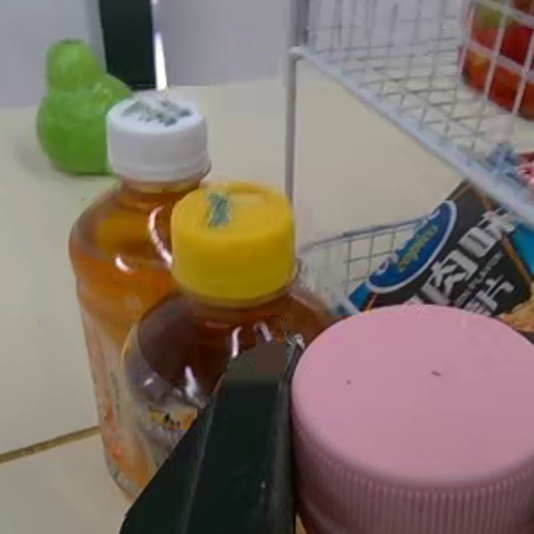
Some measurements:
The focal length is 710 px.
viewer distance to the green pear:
18 in
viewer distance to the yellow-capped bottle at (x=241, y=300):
7 in
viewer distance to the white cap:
8 in
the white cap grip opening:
1 in
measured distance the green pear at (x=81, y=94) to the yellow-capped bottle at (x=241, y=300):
14 in
